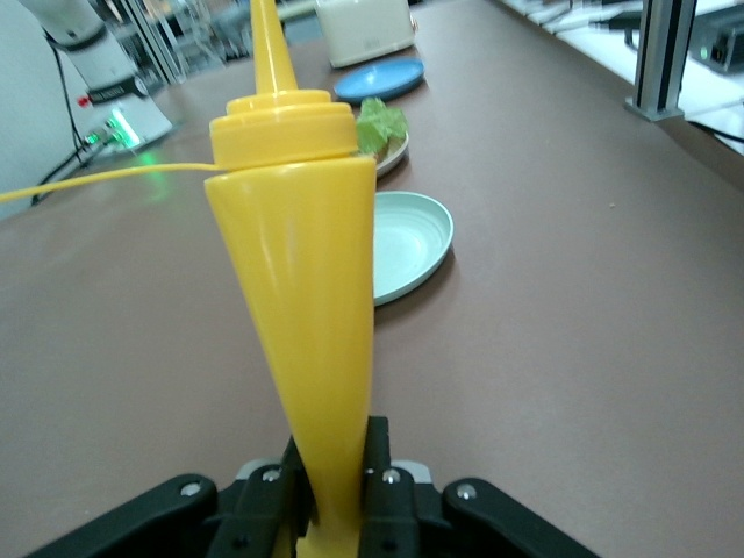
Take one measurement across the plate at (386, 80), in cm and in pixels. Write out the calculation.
Physical size: about 18.8 cm
Edge pixels: (336, 91), (424, 72)
Size in pixels = sqrt((424 - 336)^2 + (91 - 72)^2) = 90 px
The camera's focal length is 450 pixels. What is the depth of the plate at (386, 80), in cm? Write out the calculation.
Depth = focal length * physical size / size in pixels = 450 * 18.8 / 90 = 94.0 cm
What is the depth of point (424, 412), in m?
0.34
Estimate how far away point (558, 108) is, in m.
0.68
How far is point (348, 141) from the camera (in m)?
0.11
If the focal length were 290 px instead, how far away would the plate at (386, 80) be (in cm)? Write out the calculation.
Depth = focal length * physical size / size in pixels = 290 * 18.8 / 90 = 60.6 cm
